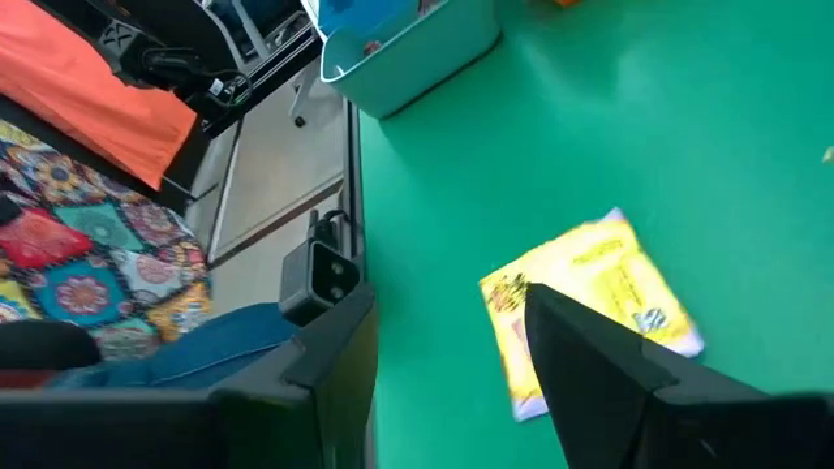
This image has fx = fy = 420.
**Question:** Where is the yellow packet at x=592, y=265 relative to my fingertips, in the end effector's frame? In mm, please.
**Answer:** The gripper should go 71 mm to the right, 28 mm down and 82 mm forward.

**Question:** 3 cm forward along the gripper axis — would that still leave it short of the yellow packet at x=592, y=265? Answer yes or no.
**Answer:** Yes.

